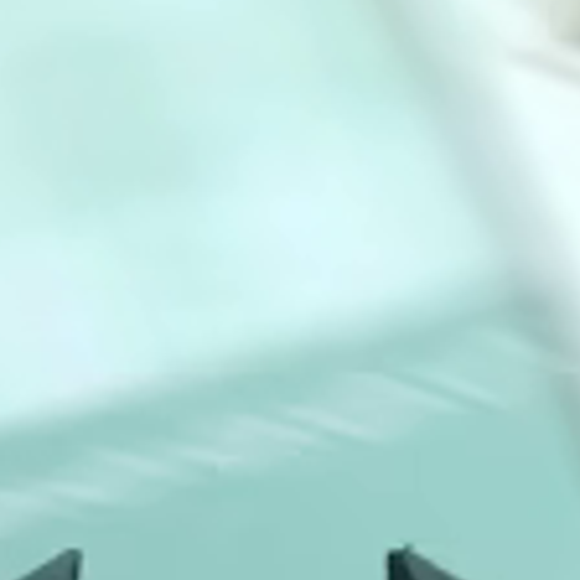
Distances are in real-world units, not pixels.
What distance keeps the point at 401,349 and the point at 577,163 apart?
2.61 inches

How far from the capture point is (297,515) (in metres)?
0.317

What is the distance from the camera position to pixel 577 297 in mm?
320

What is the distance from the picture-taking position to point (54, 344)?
30.6 cm

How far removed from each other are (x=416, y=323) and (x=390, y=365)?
0.013 meters

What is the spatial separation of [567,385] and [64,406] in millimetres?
134

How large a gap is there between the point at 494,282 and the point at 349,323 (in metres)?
0.040

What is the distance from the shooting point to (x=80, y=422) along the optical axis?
1.012 feet

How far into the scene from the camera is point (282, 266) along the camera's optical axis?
0.310 meters

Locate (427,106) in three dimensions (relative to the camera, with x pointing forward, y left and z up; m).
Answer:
(0.310, -0.035, 0.047)

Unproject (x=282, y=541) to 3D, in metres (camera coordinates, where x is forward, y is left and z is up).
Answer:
(0.317, 0.002, -0.068)

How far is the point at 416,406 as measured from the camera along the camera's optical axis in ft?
1.043

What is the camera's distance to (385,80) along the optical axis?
1.012 ft

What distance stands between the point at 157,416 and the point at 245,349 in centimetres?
2.9

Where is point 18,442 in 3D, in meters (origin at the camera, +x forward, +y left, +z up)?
(0.307, 0.072, -0.040)

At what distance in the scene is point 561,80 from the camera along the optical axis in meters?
0.314

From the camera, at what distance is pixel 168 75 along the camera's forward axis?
0.302 m

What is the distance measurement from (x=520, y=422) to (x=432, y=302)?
4.1cm
